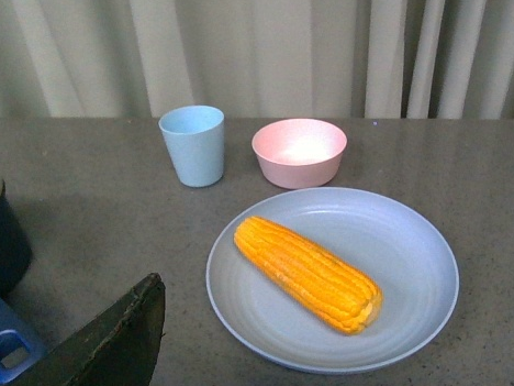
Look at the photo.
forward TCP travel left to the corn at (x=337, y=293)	184 mm
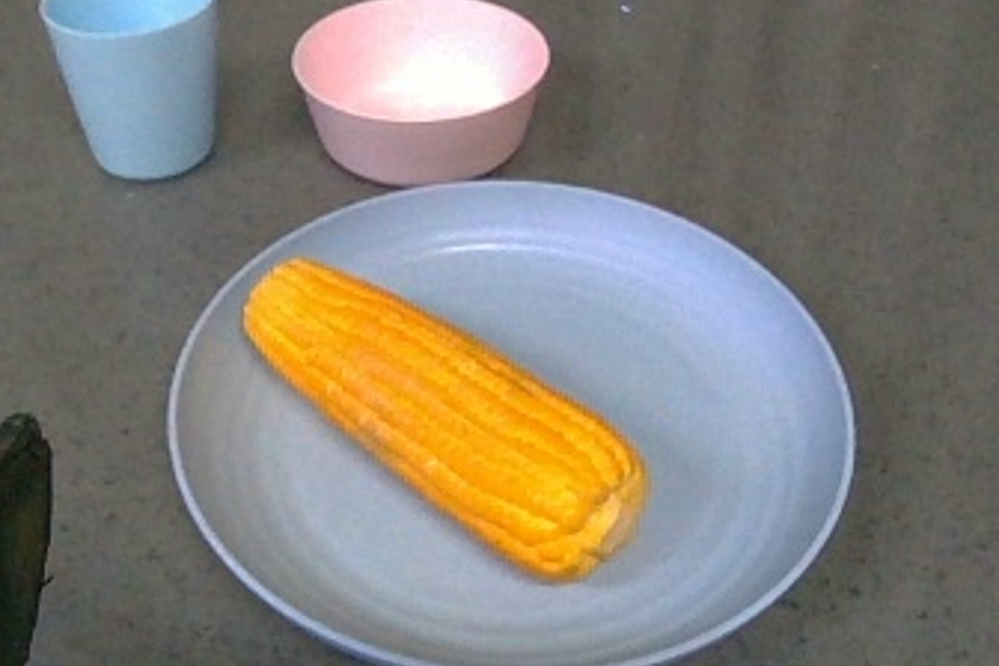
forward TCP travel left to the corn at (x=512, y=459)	187 mm
